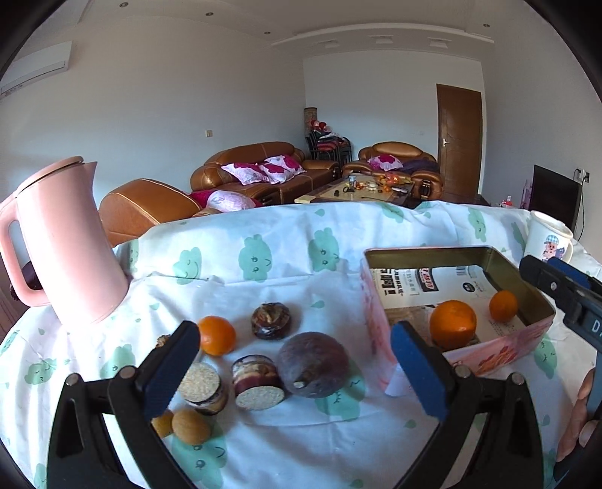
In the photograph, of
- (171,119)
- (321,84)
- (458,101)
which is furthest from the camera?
(321,84)

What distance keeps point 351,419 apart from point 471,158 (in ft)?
15.532

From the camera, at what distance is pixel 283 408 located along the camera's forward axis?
14.2 centimetres

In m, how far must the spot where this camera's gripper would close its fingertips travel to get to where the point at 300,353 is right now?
0.028

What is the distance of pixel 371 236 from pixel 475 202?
4.237 m

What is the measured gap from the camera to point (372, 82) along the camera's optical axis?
3.203 m

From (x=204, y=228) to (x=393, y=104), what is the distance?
4482 millimetres

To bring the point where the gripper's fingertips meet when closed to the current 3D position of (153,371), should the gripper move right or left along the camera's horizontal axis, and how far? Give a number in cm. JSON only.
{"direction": "left", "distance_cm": 4.9}

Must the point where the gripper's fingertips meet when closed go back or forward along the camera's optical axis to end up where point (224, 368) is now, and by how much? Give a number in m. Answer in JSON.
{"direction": "forward", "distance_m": 0.044}

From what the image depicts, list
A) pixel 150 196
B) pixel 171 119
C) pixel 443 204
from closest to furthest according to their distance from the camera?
pixel 443 204 → pixel 150 196 → pixel 171 119

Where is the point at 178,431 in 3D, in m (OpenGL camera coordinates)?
(-0.077, -0.116, -0.106)

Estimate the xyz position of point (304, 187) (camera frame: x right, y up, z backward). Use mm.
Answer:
(120, 822, -2627)

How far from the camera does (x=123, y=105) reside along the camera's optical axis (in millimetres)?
1377

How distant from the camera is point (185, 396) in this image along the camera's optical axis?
0.124m

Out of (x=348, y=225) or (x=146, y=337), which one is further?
(x=348, y=225)

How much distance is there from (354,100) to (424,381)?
4742mm

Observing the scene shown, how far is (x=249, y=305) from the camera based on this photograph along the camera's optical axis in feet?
0.813

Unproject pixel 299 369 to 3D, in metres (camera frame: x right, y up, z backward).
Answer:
(0.003, -0.070, -0.132)

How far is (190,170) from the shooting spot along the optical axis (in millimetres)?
2337

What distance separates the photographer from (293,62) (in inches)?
129.00

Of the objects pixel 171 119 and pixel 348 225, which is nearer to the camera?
pixel 348 225

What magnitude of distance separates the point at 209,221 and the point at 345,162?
4137mm

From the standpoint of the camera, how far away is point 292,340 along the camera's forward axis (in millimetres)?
151

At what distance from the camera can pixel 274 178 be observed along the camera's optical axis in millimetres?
2490

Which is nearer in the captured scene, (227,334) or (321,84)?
(227,334)

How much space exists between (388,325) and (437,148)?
4503mm

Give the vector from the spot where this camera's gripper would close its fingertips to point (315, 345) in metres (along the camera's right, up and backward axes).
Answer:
(0.014, -0.022, -0.011)
